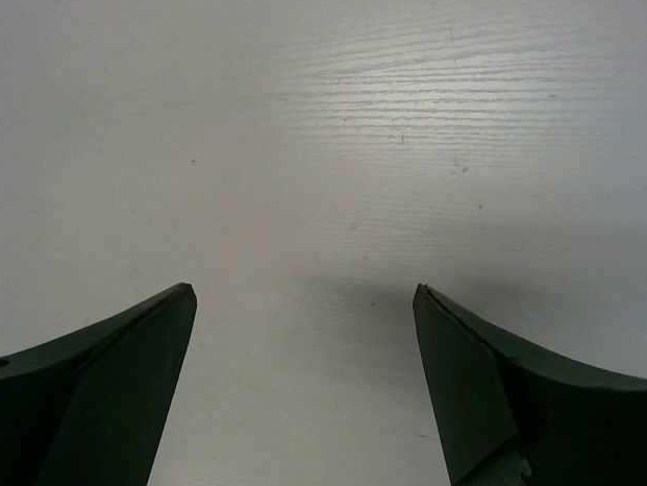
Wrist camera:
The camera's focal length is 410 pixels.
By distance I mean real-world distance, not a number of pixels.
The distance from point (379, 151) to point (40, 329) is 37 centimetres.
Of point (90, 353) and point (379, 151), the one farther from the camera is point (379, 151).
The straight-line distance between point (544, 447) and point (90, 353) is 9 centimetres.
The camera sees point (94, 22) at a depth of 31 centimetres.
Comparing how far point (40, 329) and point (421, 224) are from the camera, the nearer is point (421, 224).
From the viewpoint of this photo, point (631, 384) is 7 centimetres away.
